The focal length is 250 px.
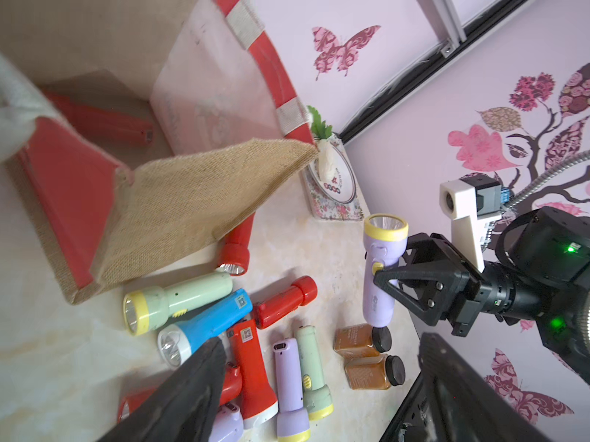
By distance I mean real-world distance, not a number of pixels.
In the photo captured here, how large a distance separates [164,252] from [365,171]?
0.732m

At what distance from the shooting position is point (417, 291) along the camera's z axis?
0.264m

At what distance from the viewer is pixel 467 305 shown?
8.95 inches

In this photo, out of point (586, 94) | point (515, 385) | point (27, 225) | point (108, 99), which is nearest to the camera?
point (27, 225)

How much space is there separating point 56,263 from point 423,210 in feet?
2.658

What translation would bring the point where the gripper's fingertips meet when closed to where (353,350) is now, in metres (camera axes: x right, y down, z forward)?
(0.102, 0.179, 0.363)

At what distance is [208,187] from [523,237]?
32.7 centimetres

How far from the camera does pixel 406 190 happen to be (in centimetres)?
78.6

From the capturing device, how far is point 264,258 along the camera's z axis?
462 mm

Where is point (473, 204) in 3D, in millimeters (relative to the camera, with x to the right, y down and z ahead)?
(174, -15, 222)

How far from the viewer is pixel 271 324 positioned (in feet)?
1.321

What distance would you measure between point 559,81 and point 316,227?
2.185ft

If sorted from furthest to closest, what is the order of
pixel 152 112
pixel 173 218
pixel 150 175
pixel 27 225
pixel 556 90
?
pixel 556 90, pixel 152 112, pixel 27 225, pixel 173 218, pixel 150 175

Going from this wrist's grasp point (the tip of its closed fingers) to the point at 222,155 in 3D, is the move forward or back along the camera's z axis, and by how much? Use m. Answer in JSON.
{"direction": "forward", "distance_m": 0.082}

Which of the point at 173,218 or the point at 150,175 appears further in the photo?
the point at 173,218

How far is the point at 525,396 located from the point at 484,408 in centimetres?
88.7

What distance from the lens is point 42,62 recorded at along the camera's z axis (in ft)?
0.934

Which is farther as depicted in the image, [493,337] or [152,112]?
[493,337]

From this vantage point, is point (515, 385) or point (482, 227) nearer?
point (482, 227)

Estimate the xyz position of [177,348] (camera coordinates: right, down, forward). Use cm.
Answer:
(-12.6, 13.0, 28.9)

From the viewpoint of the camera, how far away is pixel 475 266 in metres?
0.240

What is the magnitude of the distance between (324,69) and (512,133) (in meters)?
0.518

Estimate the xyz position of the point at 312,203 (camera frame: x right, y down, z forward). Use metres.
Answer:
(0.047, -0.043, 0.606)

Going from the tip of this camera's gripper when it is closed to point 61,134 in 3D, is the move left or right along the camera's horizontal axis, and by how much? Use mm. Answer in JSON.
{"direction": "left", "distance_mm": 125}

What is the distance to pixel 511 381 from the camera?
633mm

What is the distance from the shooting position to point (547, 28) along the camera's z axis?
522 millimetres

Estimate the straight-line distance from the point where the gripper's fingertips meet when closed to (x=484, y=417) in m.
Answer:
0.053
